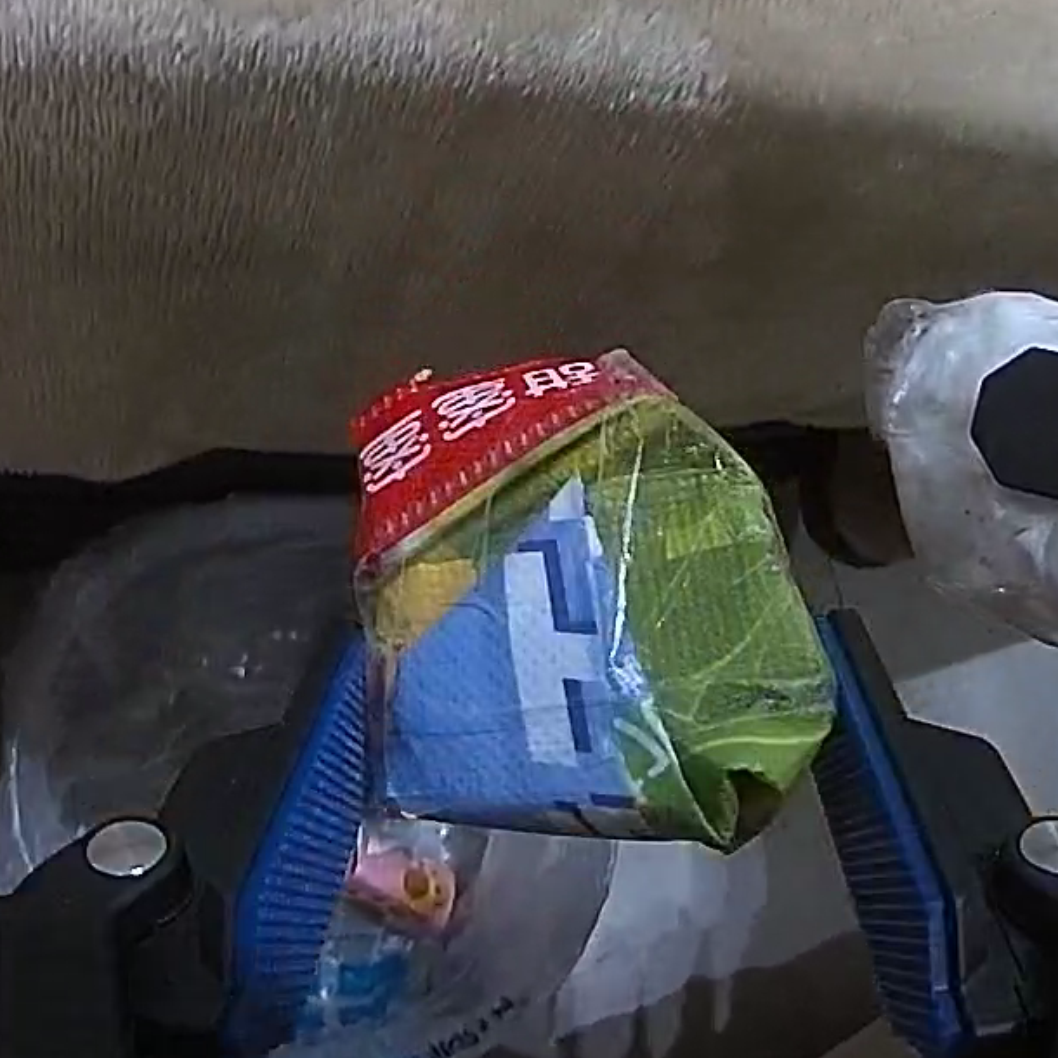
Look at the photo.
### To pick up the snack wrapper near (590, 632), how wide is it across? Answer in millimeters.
Around 46 mm.

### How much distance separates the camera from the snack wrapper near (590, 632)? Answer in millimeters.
Around 106 mm.

